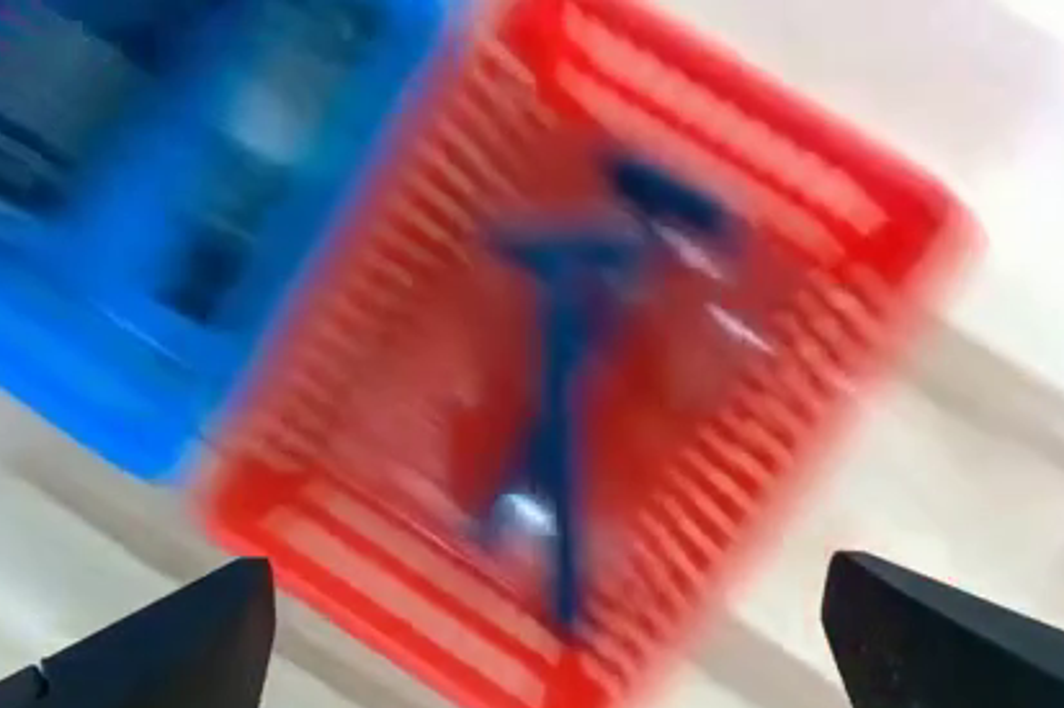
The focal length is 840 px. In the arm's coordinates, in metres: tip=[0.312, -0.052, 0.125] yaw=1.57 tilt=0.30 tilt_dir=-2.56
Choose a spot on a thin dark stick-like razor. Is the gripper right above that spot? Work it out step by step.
Thin dark stick-like razor: pixel (557, 423)
Going straight down, the gripper lands at: (603, 474)
Offset right in the image: about -0.013 m
Offset up in the image: about 0.015 m
Image right, in the arm's axes = (cos(yaw), sin(yaw)) = (cos(1.57), sin(1.57)) = (0.001, 1.000)
Image up, in the arm's axes = (-sin(yaw), cos(yaw)) = (-1.000, 0.001)
Move = offset right * image right + offset up * image up = -0.013 * (0.001, 1.000) + 0.015 * (-1.000, 0.001) = (-0.015, -0.013) m
Target = tip + move = (0.312, -0.052) + (-0.015, -0.013) = (0.297, -0.065) m
Distance to move = sqrt((-0.015)^2 + (-0.013)^2) = 0.01985 m
Lined up (within 0.02 m)? 0.01985 < 0.02, so yes
